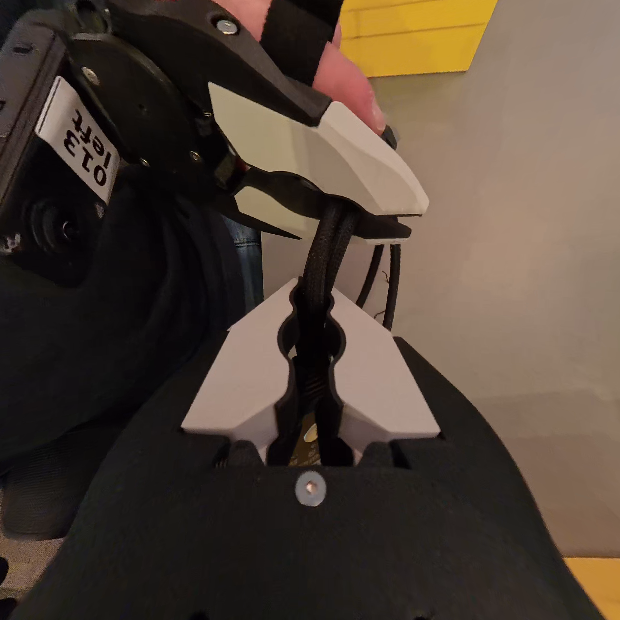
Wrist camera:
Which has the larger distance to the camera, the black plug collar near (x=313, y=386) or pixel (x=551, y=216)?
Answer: Pixel (x=551, y=216) is the farther one.
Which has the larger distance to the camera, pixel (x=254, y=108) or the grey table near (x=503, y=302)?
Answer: The grey table near (x=503, y=302) is the farther one.
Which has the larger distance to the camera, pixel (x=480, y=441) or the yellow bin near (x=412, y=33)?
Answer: The yellow bin near (x=412, y=33) is the farther one.
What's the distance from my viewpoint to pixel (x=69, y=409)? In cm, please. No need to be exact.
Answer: It's roughly 23cm from the lens.
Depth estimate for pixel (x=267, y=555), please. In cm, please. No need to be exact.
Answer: I'd estimate 4cm.
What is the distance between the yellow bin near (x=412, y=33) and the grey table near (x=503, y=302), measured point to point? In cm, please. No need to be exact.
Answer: Around 32cm.
